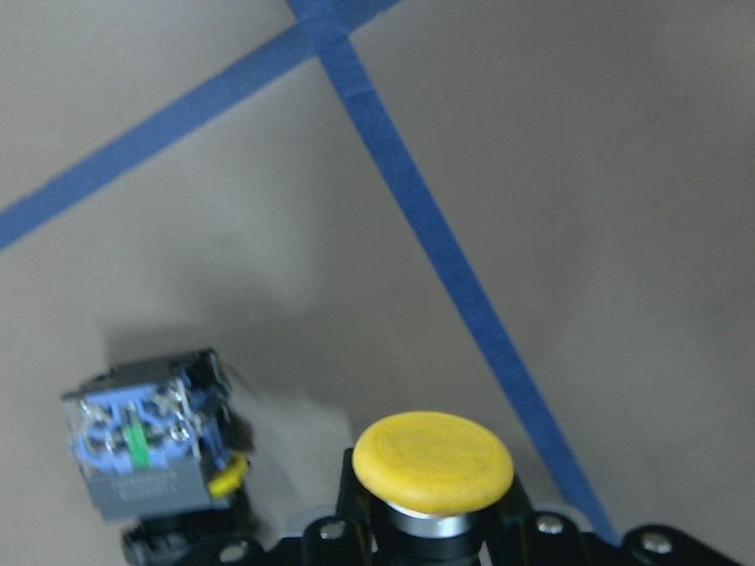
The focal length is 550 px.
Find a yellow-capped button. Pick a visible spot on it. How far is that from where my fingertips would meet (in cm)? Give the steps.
Where the fingertips would meet: pixel (423, 481), depth ≈ 16.0 cm
Yellow-capped button: pixel (428, 462), depth ≈ 12.9 cm
Ahead = object depth - fingertip depth = 12.9 - 16.0 = -3.1 cm
Right of the fingertips ≈ -0.1 cm
Down from the fingertips ≈ -1.5 cm
Straight-line distance = sqrt(ahead^2 + right^2 + down^2) = sqrt((-3.1)^2 + (-0.1)^2 + (-1.5)^2) = 3.4 cm
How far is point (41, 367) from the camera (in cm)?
17.7
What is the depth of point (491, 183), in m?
0.16
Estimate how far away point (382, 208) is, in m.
0.17
